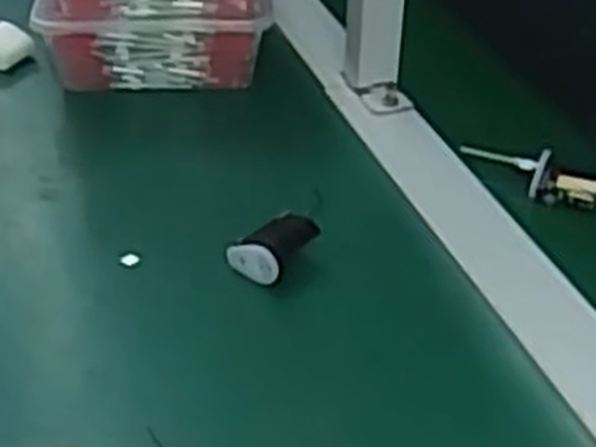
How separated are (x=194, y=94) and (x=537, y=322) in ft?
1.03

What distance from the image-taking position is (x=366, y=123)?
74.1cm

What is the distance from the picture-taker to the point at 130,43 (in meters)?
0.72

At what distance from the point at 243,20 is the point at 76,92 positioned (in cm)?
13.4

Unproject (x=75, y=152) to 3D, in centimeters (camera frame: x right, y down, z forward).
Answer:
(-14.9, -4.7, 69.4)

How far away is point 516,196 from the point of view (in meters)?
0.67

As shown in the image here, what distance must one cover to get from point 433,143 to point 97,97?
0.780ft

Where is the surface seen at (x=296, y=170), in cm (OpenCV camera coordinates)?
(-0.2, -3.3, 66.4)

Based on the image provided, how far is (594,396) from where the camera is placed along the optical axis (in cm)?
50.2

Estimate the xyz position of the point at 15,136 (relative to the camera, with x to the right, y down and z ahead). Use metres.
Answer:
(-0.192, -0.059, 0.704)

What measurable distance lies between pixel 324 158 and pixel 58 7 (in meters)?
0.22

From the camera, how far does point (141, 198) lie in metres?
0.66

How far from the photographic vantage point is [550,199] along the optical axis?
25.86 inches

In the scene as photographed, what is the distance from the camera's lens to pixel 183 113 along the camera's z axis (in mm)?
737

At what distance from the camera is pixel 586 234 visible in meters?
0.65

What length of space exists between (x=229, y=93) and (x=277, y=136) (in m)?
0.07

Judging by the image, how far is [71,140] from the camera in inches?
27.94
